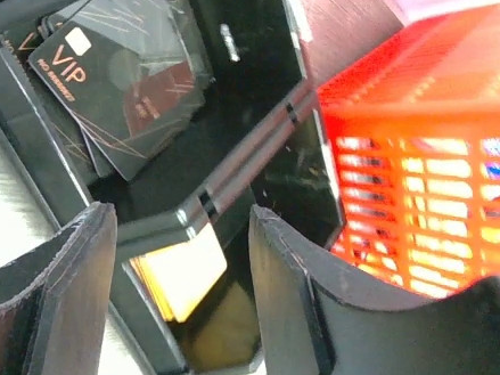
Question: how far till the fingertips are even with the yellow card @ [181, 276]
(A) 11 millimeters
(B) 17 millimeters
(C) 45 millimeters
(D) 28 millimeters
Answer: C

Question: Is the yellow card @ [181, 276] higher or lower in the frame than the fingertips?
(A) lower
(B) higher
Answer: A

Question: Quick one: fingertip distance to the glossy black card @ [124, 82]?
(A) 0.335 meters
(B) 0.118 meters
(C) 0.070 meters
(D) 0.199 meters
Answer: B

